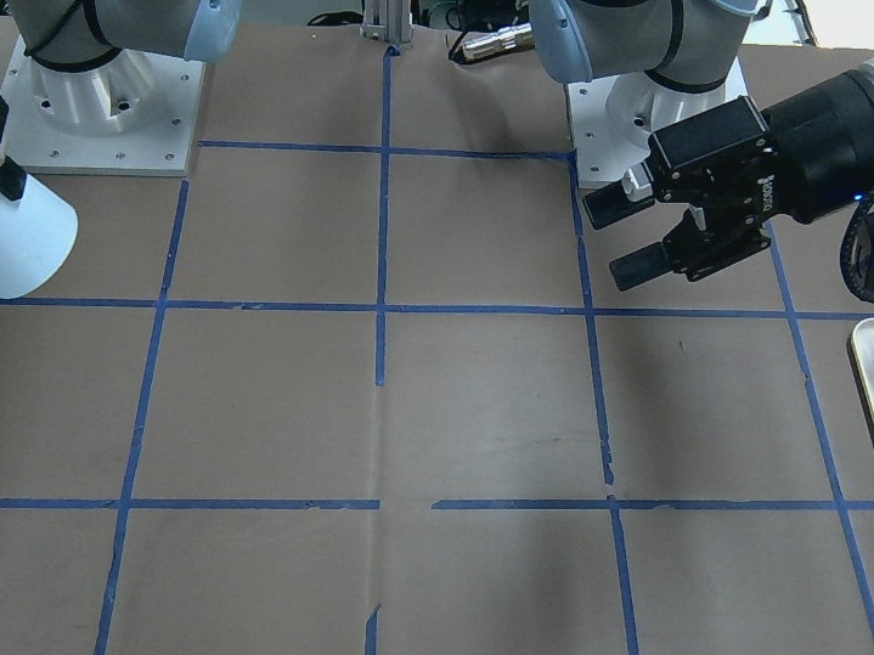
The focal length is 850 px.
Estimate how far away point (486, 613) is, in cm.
80.2
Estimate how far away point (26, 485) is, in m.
0.84
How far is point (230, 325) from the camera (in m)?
0.95
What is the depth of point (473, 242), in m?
1.03
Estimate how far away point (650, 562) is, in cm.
83.5
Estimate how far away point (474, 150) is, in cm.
109.9
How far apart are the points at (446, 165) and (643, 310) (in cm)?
31.7
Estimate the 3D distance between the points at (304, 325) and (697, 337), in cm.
44.9
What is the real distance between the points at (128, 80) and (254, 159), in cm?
17.5
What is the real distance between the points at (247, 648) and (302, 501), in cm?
15.0
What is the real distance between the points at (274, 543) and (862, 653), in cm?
57.2
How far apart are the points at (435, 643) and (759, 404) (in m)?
0.44
